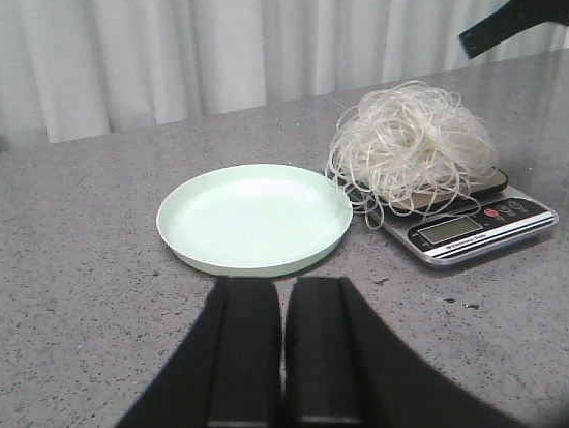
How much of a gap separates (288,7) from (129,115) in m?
0.293

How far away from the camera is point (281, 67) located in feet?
2.701

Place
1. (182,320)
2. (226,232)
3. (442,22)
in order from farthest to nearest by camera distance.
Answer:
1. (442,22)
2. (226,232)
3. (182,320)

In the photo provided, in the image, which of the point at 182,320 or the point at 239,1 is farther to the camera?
the point at 239,1

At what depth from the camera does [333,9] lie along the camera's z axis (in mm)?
787

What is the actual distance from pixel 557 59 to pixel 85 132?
858mm

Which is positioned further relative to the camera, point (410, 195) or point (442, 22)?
point (442, 22)

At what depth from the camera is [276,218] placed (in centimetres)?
50.2

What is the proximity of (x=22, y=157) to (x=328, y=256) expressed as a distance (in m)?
0.437

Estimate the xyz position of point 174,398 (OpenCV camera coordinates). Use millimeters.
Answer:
(-16, 26, 75)

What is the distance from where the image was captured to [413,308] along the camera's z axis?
39.5cm

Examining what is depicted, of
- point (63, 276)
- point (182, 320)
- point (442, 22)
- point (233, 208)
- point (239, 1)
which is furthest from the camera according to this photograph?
point (442, 22)

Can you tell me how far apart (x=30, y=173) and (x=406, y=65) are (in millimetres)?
644

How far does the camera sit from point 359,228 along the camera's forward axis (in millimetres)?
490

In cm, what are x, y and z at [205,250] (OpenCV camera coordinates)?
(-7.1, 3.3, 45.9)

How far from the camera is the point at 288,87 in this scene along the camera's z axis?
2.753 feet

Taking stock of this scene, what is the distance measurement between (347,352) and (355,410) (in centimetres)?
1.3

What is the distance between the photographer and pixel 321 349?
92 millimetres

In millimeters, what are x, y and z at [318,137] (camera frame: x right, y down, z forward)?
(46, -105, 692)

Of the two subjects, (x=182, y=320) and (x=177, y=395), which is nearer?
(x=177, y=395)

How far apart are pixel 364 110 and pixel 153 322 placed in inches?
11.03

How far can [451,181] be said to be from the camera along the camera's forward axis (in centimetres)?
46.8

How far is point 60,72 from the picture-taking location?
65.1 cm
